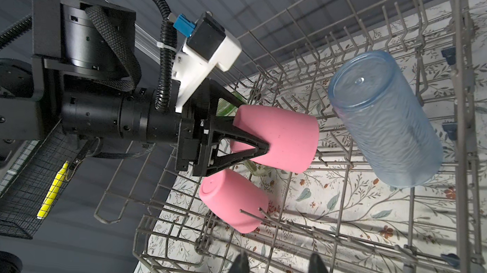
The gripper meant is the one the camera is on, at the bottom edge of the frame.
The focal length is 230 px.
* **finger-to-pink cup at x=283, y=142 gap (centimeters):** 20.2
